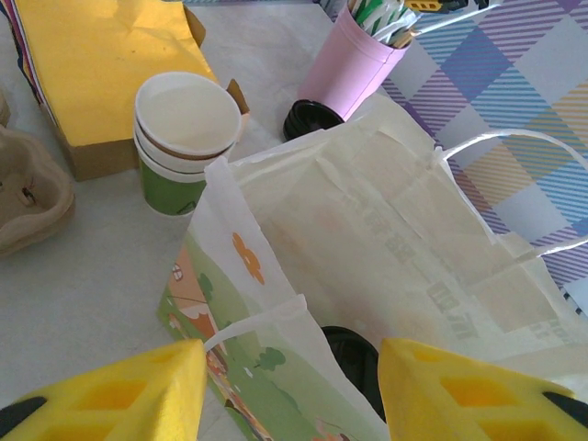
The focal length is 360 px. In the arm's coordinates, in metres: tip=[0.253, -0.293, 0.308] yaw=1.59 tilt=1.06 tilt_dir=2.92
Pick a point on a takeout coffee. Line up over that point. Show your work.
Takeout coffee: at (188, 115)
Where the gripper would land: (162, 418)
Error right in the image ≈ -0.033 m (measured parallel to the ground, though from here the point appears right of the landing spot)
Error up in the image ≈ 0.217 m
Image right, in the arm's axes = (cos(yaw), sin(yaw)) = (cos(1.59), sin(1.59)) = (-0.019, 1.000)
Image up, in the arm's axes = (-sin(yaw), cos(yaw)) = (-1.000, -0.019)
Move = error right · image right + error up · image up = -0.033 · (-0.019, 1.000) + 0.217 · (-1.000, -0.019) = (-0.216, -0.037) m
Target = tip + move = (0.253, -0.293) + (-0.216, -0.037) = (0.037, -0.330) m
Length of the move = √((-0.216)² + (-0.037)²) = 0.219 m
Lined up already (within 0.02 m)? 0.219 ≥ 0.02, so no
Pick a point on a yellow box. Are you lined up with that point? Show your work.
Yellow box: at (101, 64)
Where the gripper would land: (162, 418)
Error right in the image ≈ -0.136 m
Error up in the image ≈ 0.353 m
Image right, in the arm's axes = (cos(yaw), sin(yaw)) = (cos(1.59), sin(1.59)) = (-0.019, 1.000)
Image up, in the arm's axes = (-sin(yaw), cos(yaw)) = (-1.000, -0.019)
Move = error right · image right + error up · image up = -0.136 · (-0.019, 1.000) + 0.353 · (-1.000, -0.019) = (-0.350, -0.143) m
Target = tip + move = (0.253, -0.293) + (-0.350, -0.143) = (-0.097, -0.436) m
Length of the move = √((-0.350)² + (-0.143)²) = 0.378 m
Lined up (within 0.02 m)? 0.378 ≥ 0.02, so no
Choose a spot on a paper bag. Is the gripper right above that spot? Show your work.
Paper bag: at (367, 239)
Where the gripper would land: (162, 418)
Error right in the image ≈ 0.113 m
Error up in the image ≈ 0.116 m
Image right, in the arm's axes = (cos(yaw), sin(yaw)) = (cos(1.59), sin(1.59)) = (-0.019, 1.000)
Image up, in the arm's axes = (-sin(yaw), cos(yaw)) = (-1.000, -0.019)
Move = error right · image right + error up · image up = 0.113 · (-0.019, 1.000) + 0.116 · (-1.000, -0.019) = (-0.118, 0.111) m
Target = tip + move = (0.253, -0.293) + (-0.118, 0.111) = (0.135, -0.182) m
Length of the move = √((-0.118)² + 0.111²) = 0.162 m
Lined up (within 0.02 m)? 0.162 ≥ 0.02, so no
